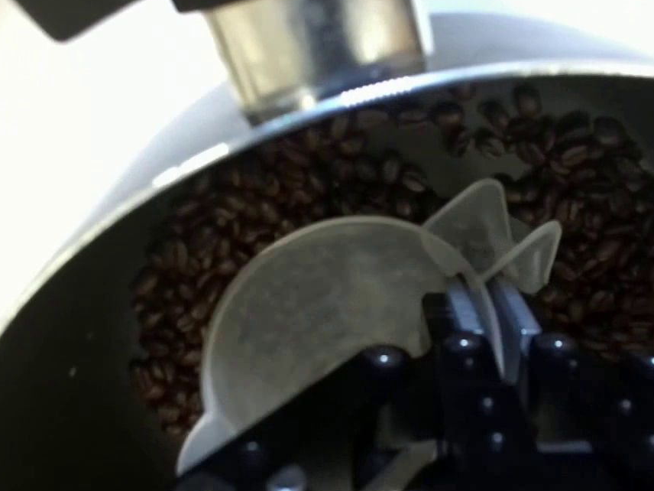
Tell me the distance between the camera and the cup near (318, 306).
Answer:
0.208 m
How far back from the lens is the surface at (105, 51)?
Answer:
0.178 m
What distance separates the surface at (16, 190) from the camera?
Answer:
0.198 m
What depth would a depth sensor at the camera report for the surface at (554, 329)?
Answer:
0.215 m
